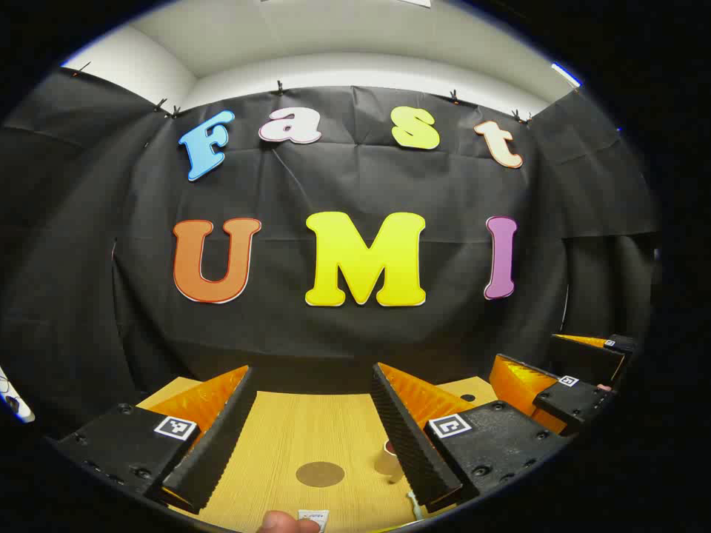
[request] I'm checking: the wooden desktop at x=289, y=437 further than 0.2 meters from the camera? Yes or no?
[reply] Yes.
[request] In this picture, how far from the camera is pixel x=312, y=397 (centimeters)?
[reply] 61.2 centimeters.
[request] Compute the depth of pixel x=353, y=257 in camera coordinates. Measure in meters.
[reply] 0.673 meters.
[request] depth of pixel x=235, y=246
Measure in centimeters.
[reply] 62.8 centimeters.
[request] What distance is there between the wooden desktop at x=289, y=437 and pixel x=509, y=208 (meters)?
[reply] 1.075 meters.
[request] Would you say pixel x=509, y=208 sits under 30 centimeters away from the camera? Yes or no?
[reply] No.
